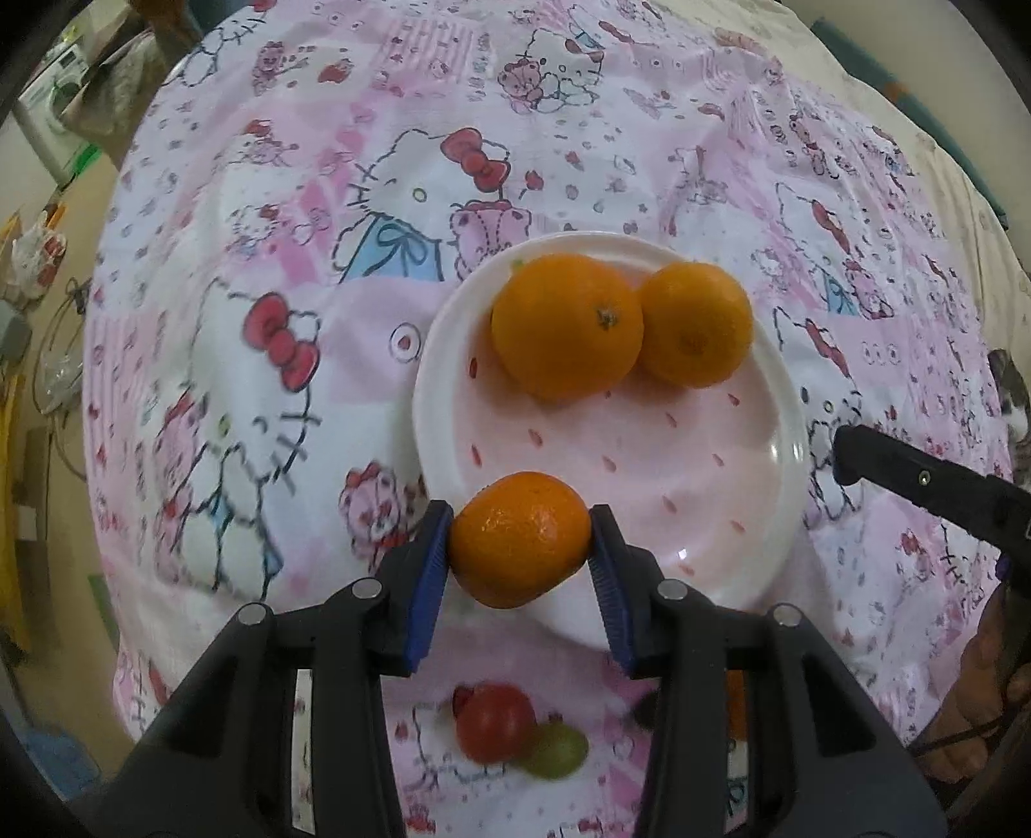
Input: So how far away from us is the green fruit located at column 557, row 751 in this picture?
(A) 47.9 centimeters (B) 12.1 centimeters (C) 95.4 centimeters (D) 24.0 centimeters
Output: (B)
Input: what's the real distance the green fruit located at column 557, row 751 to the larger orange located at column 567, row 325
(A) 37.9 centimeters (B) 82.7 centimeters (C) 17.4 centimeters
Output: (C)
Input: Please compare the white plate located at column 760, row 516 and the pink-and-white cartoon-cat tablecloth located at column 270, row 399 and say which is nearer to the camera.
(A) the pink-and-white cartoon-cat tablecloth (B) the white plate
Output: (A)
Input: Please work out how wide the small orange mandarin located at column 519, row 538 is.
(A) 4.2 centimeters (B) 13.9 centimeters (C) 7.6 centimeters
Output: (A)
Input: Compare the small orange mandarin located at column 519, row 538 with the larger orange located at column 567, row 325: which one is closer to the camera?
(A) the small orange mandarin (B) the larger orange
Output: (A)
